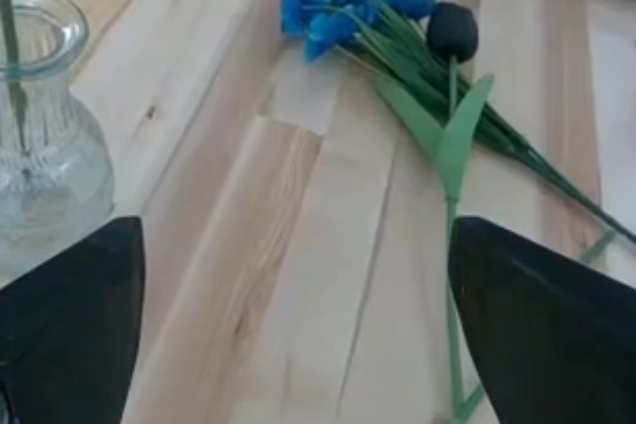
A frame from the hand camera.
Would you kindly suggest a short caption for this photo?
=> Artificial flowers beside a glass vase
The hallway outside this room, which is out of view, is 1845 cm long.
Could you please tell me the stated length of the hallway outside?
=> 1845 cm
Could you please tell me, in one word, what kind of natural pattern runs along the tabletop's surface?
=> Woodgrain
Teleop here, how wide is the dark bud at (456, 27) so I can set the jaws? Roughly is fine. Reply in plain English.
=> Just about 3 centimetres.
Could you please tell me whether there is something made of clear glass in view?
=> Yes, there is a clear glass vase at the left side of the photo.
